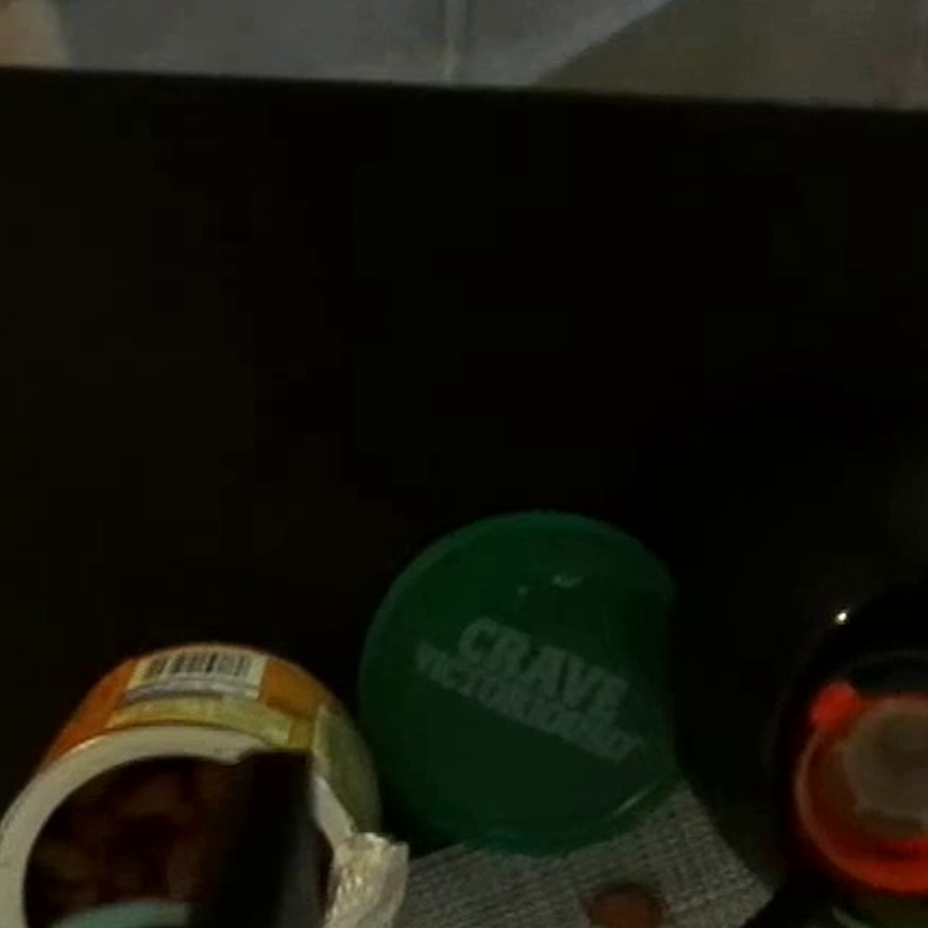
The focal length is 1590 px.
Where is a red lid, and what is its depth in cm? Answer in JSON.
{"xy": [913, 757], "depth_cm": 28.2}
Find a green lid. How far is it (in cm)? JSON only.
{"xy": [519, 627], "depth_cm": 40.0}
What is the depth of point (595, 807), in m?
0.416
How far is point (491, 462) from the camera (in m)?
0.390
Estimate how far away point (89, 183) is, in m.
0.368
